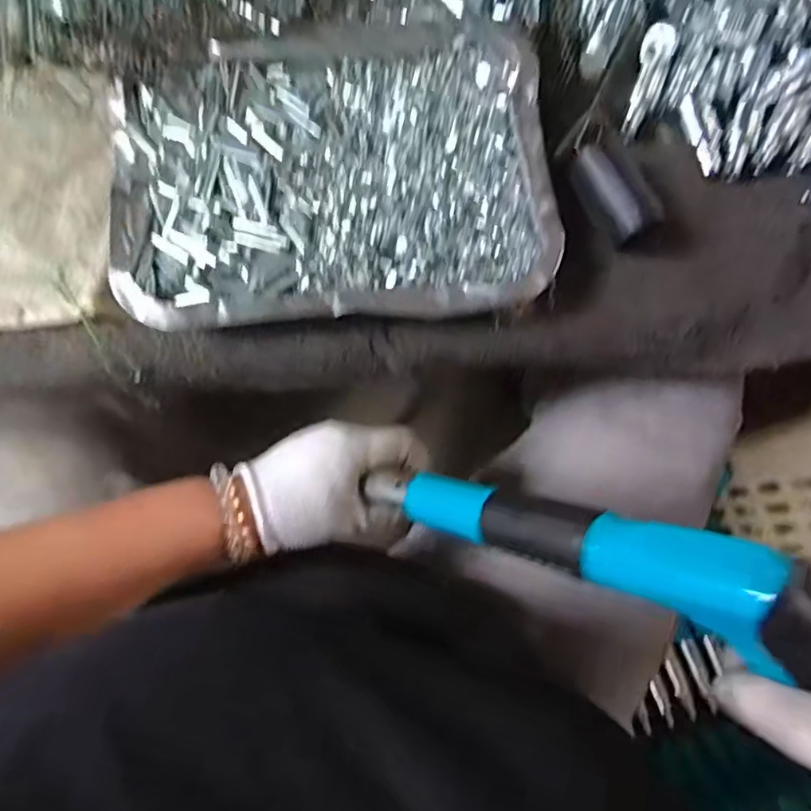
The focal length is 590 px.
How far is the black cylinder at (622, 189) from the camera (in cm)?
36.2
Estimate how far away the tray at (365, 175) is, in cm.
34.9
